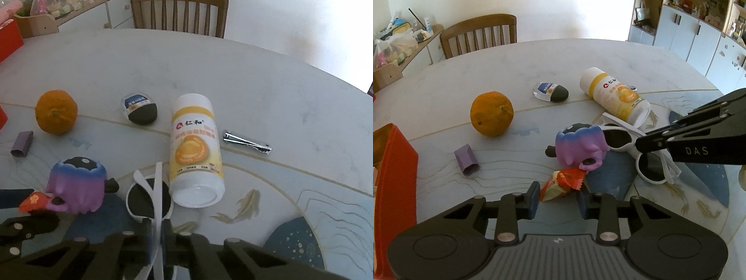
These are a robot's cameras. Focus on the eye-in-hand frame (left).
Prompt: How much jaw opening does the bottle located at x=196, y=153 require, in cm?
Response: About 4.1 centimetres across.

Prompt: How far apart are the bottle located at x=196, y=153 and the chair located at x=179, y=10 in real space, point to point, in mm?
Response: roughly 990 millimetres

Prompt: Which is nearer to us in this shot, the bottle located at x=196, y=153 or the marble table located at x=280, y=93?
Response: Looks like the bottle.

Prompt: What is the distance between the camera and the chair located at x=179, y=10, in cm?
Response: Roughly 82.7 centimetres from the viewpoint.

